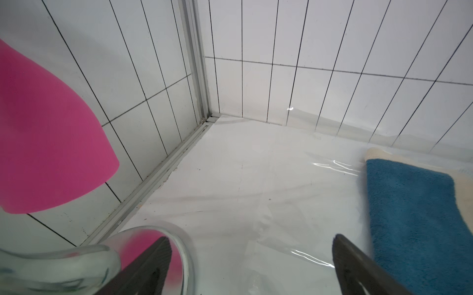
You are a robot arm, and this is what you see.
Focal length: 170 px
Q: Estimate how far the towel @ (419, 196) sits to the left or right of the gripper tips. Measure in m.
A: 0.28 to the right
Q: In the direction the gripper is pointing, how far off is the towel @ (419, 196), in m? Just the number.
A: 0.14
